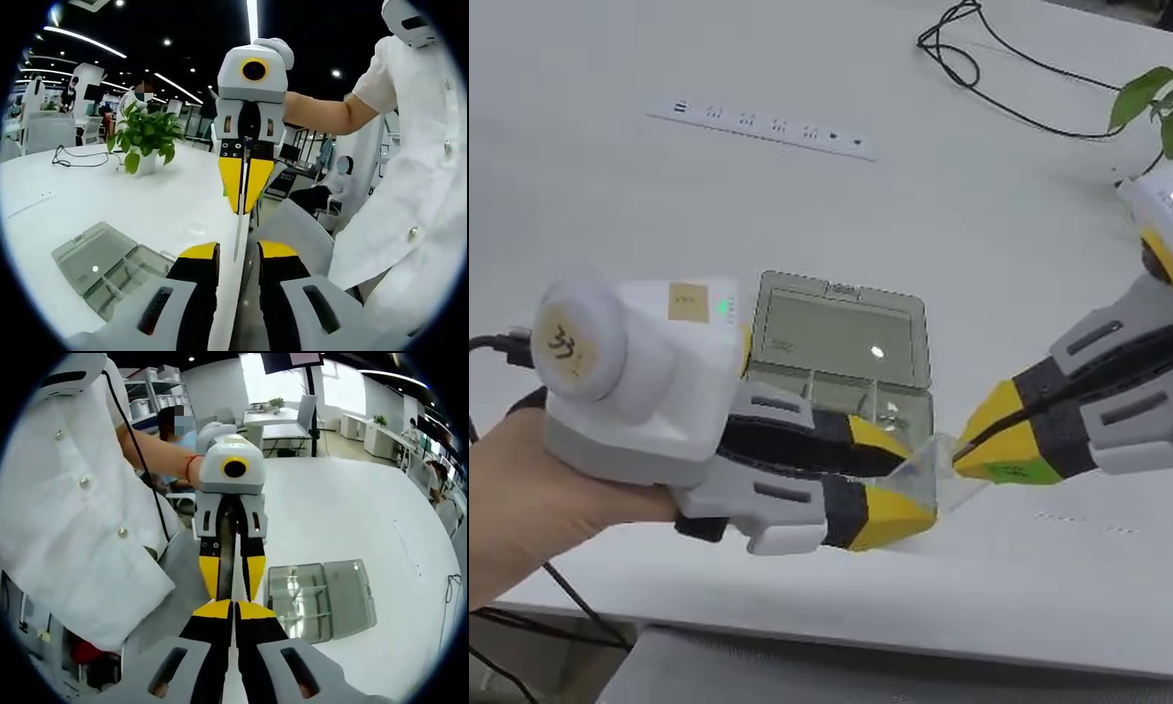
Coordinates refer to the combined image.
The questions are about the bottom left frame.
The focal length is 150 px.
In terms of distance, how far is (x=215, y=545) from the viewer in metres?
0.160

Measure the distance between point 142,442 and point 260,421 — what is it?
6.532 feet

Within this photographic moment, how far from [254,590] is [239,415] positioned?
14.274 feet

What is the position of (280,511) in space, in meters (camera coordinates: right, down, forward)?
(0.143, -0.063, 0.458)

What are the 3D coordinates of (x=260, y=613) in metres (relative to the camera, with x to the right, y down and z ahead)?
(0.016, 0.052, 0.087)

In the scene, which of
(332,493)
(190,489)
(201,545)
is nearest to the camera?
(201,545)

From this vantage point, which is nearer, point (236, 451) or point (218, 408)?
point (236, 451)

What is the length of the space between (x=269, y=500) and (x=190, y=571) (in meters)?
0.351

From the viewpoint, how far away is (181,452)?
0.264 metres

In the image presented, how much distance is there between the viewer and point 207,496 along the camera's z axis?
0.599ft

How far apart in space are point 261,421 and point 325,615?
2.184 meters

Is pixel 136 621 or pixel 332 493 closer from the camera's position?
pixel 136 621

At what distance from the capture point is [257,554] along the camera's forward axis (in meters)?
0.160

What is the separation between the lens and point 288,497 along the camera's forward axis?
19.44 inches

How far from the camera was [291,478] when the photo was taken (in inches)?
22.19

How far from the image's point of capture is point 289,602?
281mm

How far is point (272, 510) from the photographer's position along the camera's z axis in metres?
0.468

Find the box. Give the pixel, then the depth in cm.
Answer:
[321,598], 25.6 cm
